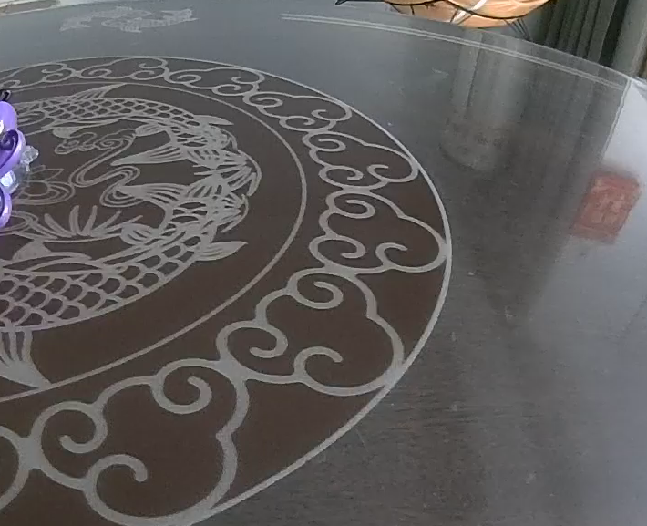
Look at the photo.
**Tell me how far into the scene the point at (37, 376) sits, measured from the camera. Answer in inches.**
approximately 5.2 inches

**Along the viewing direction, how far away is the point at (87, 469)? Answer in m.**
approximately 0.113 meters

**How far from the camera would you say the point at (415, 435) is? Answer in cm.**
approximately 13.5 centimeters

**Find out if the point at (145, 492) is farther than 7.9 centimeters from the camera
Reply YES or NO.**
YES

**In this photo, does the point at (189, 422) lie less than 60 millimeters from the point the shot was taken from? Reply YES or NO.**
NO

